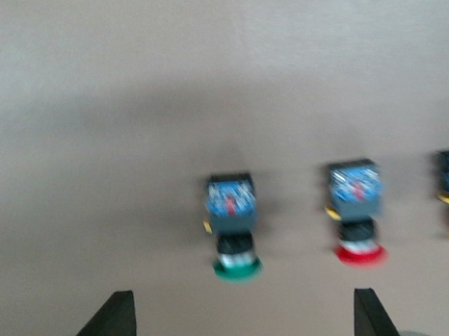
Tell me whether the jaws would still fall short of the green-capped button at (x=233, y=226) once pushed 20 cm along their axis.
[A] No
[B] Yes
[A]
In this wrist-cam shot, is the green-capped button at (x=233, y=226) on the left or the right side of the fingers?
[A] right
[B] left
[B]
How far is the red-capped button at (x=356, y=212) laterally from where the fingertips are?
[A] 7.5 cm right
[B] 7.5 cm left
[A]
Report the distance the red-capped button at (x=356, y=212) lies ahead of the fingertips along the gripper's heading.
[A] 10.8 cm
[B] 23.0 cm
[A]
